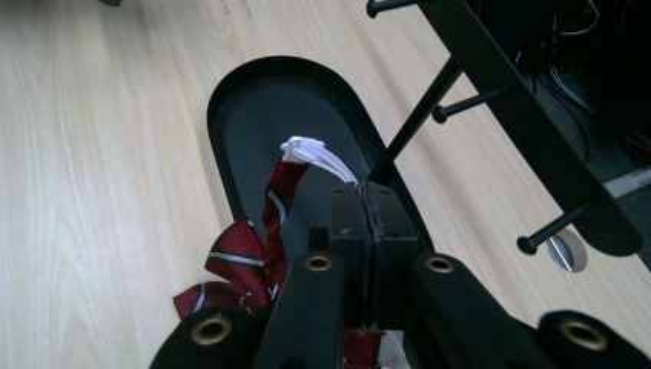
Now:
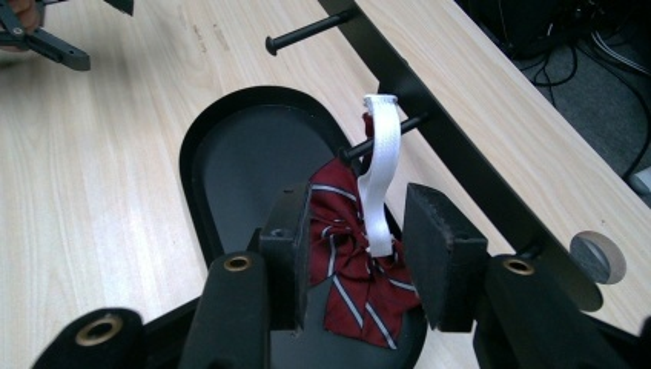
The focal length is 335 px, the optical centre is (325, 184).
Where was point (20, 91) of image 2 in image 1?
[21, 18]
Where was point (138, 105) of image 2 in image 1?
[157, 55]
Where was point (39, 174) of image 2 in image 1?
[44, 109]
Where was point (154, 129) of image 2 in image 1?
[173, 82]
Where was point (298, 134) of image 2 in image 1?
[319, 108]
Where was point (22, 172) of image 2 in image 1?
[24, 105]
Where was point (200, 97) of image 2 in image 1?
[222, 58]
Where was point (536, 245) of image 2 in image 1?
[588, 201]
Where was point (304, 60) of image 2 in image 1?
[325, 40]
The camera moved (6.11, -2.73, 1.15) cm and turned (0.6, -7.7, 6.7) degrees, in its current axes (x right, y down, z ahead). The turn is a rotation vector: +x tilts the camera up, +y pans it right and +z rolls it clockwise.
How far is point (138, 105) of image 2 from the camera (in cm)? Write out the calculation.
Match in image 1: (157, 55)
Lens distortion: small
Corrected for the turn = (157, 55) rotated by (-0.6, 7.7, -6.7) degrees = (198, 83)
Parallax in x = 198 - 138 = 60 px
Pixels from centre = 198 - 325 = -127 px
Depth = (focal length * move right - pixels from centre * move ahead) / parallax = (335 * 6.11 - (-127) * 1.15) / 60 = (2046.85 - (-146.05)) / 60 = 2192.9 / 60 = 36.5 cm
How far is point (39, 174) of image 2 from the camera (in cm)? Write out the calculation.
Match in image 1: (44, 109)
Lens distortion: small
Corrected for the turn = (44, 109) rotated by (-0.6, 7.7, -6.7) degrees = (108, 147)
Parallax in x = 108 - 39 = 69 px
Pixels from centre = 108 - 325 = -217 px
Depth = (focal length * move right - pixels from centre * move ahead) / parallax = (335 * 6.11 - (-217) * 1.15) / 69 = (2046.85 - (-249.55)) / 69 = 2296.4 / 69 = 33.3 cm
